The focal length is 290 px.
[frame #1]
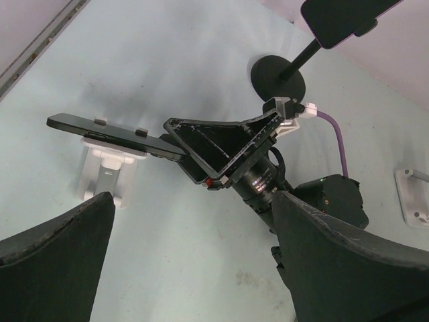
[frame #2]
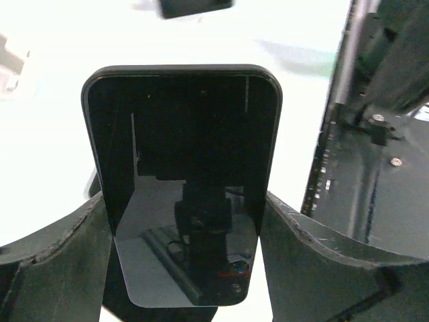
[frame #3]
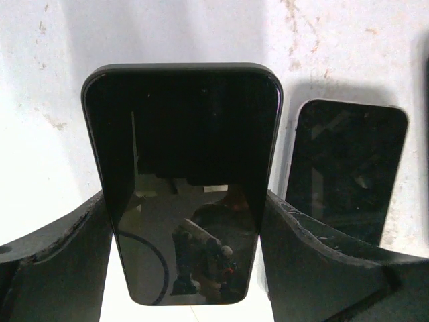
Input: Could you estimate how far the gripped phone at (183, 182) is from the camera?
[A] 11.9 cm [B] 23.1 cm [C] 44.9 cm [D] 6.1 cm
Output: A
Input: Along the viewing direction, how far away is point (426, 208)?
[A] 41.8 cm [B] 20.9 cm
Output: B
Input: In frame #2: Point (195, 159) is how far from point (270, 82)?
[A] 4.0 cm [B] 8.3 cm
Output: A
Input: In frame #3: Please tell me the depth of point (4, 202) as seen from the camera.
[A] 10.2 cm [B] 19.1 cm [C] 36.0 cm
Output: B
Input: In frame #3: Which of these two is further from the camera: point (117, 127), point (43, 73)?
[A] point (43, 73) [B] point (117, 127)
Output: A
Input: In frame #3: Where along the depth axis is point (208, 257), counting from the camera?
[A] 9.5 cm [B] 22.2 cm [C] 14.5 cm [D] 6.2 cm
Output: C
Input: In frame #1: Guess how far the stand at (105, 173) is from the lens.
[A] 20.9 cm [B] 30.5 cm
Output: B
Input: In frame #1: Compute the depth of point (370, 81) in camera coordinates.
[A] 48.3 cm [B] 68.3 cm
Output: B
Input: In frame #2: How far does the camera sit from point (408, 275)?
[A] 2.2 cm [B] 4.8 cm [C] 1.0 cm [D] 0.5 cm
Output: B
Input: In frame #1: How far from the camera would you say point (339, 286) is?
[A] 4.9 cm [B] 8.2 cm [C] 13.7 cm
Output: B
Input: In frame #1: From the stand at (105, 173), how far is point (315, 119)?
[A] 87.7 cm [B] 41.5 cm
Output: B
